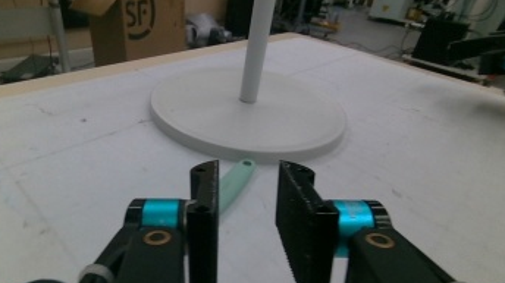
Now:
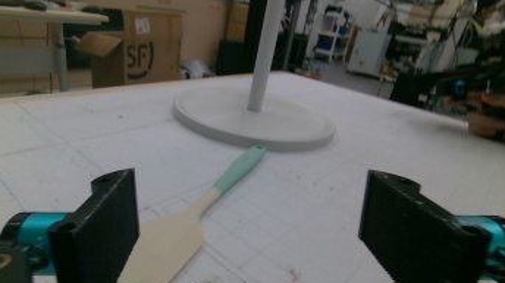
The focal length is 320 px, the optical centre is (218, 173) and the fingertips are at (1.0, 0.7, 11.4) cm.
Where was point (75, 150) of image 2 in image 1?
[14, 181]
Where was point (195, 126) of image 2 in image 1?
[172, 132]
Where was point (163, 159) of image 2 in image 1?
[123, 189]
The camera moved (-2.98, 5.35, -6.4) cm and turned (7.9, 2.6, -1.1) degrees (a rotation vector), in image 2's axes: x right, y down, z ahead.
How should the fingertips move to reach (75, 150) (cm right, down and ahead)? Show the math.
Match in image 1: (14, 181)
Lens distortion: small
Corrected for the turn = (14, 181) rotated by (-7.9, -2.6, 1.1) degrees = (-10, 222)
Disparity in x = -10 - 75 = -85 px
Pixels from centre = -10 - 218 = -228 px
Depth = (focal length * move right - pixels from centre * move ahead) / disparity = (320 * (-2.98) - (-228) * (-6.4)) / (-85) = (-953.6 - 1459.2) / (-85) = -2412.8 / (-85) = 28.4 cm
Right of the camera = (x - centre x) * depth / focal length = (75 - 218) * 28.4 / 320 = -12.7 cm
Down from the camera = (y - centre y) * depth / focal length = (150 - 173) * 28.4 / 320 = -2.0 cm
From the fingertips = (right, down, depth) - fingertips = (-12.7, -2.0, 28.4) - (1.0, 0.7, 11.4) = (-13.7, -2.7, 17.0) cm
Would closing now pinch that exact spot? no
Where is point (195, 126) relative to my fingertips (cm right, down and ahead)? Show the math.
Match in image 1: (172, 132)
Lens distortion: small
Corrected for the turn = (172, 132) rotated by (-7.9, -2.6, 1.1) degrees = (158, 175)
Disparity in y = 175 - 126 = 49 px
Pixels from centre = 175 - 173 = 2 px
Depth = (focal length * move down - pixels from centre * move ahead) / disparity = (320 * 5.35 - 2 * (-6.4)) / 49 = (1712 - (-12.8)) / 49 = 1724.8 / 49 = 35.2 cm
Right of the camera = (x - centre x) * depth / focal length = (195 - 218) * 35.2 / 320 = -2.5 cm
Down from the camera = (y - centre y) * depth / focal length = (126 - 173) * 35.2 / 320 = -5.2 cm
From the fingertips = (right, down, depth) - fingertips = (-2.5, -5.2, 35.2) - (1.0, 0.7, 11.4) = (-3.5, -5.9, 23.8) cm
Would closing now pinch that exact spot? no
